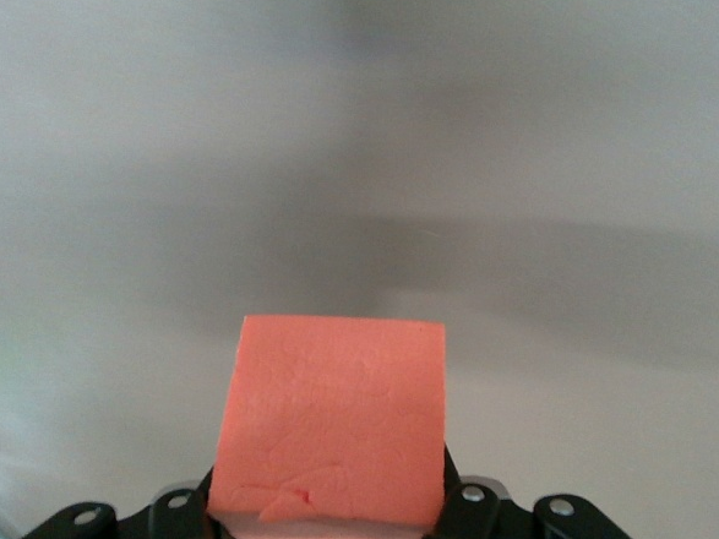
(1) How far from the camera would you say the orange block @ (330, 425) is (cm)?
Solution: 13.8 centimeters, roughly.
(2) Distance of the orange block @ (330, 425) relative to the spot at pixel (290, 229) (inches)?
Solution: roughly 5.7 inches
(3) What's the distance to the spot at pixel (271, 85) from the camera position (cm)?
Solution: It's about 22.0 centimeters away.
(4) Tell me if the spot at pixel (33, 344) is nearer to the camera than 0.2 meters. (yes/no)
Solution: no
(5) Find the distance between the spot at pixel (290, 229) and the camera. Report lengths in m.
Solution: It's roughly 0.263 meters from the lens.
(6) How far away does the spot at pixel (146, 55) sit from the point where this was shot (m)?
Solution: The depth is 0.231 meters.
